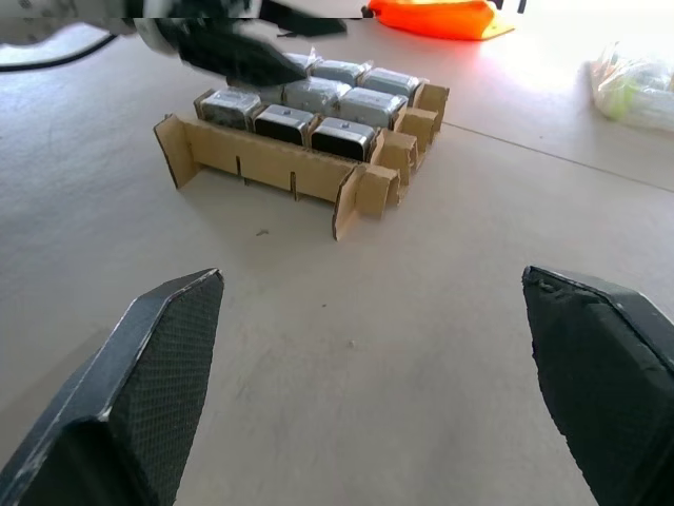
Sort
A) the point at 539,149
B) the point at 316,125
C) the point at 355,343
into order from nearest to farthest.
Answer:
the point at 355,343
the point at 316,125
the point at 539,149

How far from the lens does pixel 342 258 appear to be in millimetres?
263

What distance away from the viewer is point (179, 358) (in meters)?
0.07

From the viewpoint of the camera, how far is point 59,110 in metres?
0.38

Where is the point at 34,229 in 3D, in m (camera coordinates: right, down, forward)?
(-0.198, -0.015, 0.273)

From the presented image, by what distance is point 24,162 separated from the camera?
0.32 m

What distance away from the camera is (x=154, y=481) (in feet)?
0.21

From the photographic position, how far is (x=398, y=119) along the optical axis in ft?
0.99

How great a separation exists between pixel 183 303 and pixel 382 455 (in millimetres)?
138

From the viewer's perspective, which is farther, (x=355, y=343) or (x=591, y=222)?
(x=591, y=222)

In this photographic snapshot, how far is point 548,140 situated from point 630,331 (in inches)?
13.69

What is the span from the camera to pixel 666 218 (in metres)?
0.29

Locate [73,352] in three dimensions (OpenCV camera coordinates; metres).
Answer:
(-0.133, 0.052, 0.211)

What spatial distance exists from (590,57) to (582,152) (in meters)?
0.21

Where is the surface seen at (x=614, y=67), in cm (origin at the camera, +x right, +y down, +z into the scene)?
(25.3, -16.4, 36.7)

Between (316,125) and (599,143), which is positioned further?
(599,143)

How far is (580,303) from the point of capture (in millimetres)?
76

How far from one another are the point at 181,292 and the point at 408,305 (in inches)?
6.89

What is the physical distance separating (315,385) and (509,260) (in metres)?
0.15

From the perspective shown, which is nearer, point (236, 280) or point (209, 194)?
point (236, 280)

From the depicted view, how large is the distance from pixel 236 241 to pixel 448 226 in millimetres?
143

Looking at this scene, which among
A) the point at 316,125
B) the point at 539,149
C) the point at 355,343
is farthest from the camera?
the point at 539,149

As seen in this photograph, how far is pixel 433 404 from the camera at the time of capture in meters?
0.20
